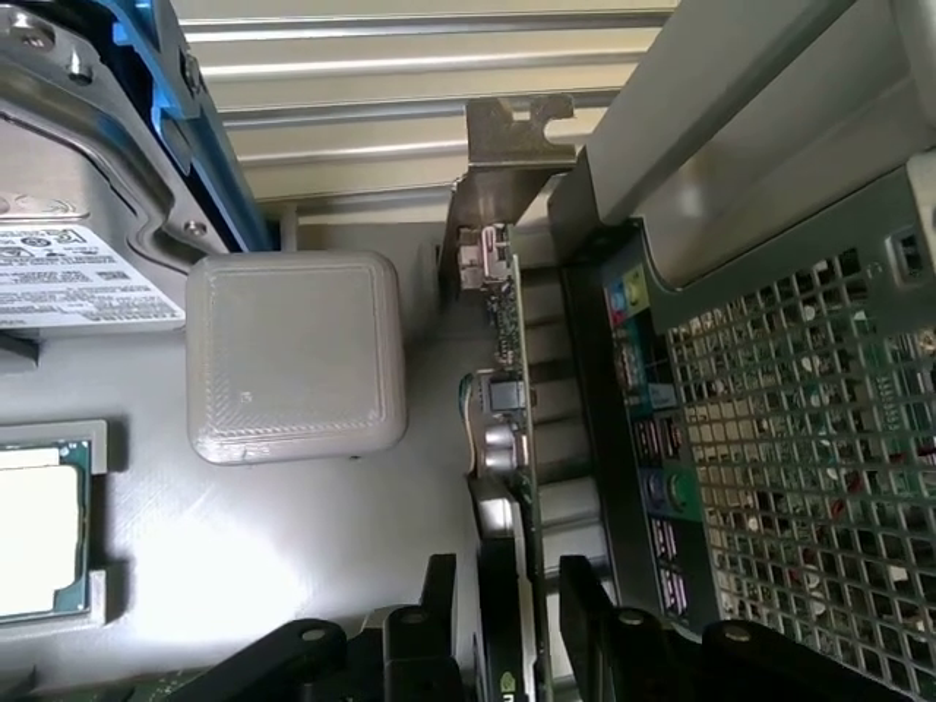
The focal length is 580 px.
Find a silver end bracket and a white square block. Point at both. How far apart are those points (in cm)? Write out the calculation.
Silver end bracket: pixel (512, 132), depth ≈ 10.0 cm
White square block: pixel (293, 357), depth ≈ 7.5 cm
Difference across the image ≈ 5.0 cm
Depth difference = 10.0 - 7.5 = 2.5 cm
Straight-line distance = sqrt(difference across the image^2 + depth difference^2) = sqrt(5.0^2 + 2.5^2) = 5.6 cm
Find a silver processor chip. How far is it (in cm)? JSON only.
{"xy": [35, 534], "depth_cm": 17.7}
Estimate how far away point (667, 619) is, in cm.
19.8
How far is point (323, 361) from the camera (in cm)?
7.6
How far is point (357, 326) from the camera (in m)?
0.077
